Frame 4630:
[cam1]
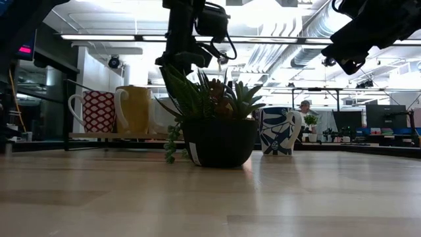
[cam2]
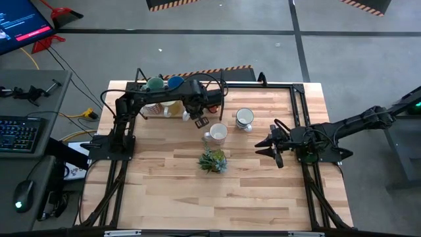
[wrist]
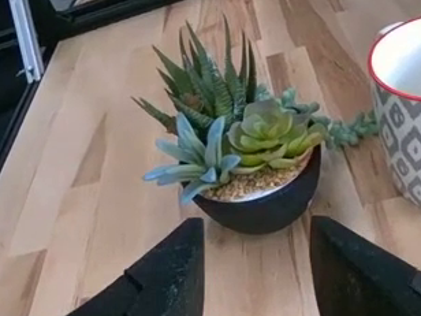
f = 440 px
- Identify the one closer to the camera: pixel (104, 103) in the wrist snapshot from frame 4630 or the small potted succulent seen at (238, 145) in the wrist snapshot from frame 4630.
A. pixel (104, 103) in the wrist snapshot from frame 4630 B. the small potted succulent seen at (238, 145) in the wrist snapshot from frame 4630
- B
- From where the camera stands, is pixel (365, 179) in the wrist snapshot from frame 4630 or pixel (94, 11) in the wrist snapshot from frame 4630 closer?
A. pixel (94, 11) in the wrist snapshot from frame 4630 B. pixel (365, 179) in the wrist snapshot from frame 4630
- B
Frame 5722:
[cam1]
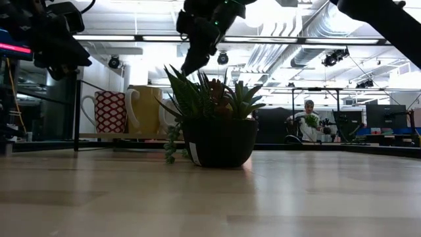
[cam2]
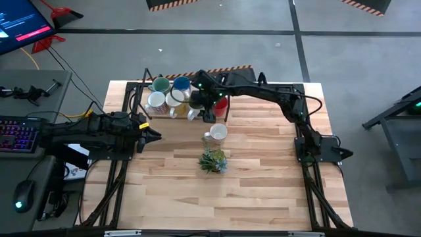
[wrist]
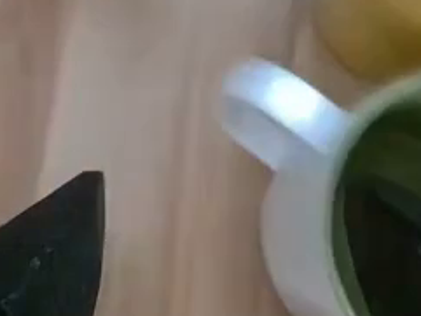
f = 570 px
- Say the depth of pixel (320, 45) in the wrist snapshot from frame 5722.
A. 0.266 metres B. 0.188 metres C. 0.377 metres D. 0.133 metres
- A
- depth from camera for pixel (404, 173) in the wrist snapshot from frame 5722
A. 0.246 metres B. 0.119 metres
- A
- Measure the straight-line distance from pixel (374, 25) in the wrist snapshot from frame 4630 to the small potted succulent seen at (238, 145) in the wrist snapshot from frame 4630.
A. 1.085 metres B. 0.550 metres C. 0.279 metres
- C
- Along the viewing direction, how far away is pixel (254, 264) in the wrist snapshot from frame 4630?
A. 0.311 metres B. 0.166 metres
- A
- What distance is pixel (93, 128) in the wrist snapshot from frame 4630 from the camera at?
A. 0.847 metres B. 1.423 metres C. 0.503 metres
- C
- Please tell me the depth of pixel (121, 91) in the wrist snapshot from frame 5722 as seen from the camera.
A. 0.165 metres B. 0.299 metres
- B
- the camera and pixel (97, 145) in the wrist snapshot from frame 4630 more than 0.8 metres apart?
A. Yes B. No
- B
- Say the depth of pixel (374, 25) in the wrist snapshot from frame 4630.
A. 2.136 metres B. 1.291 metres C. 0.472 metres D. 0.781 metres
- C
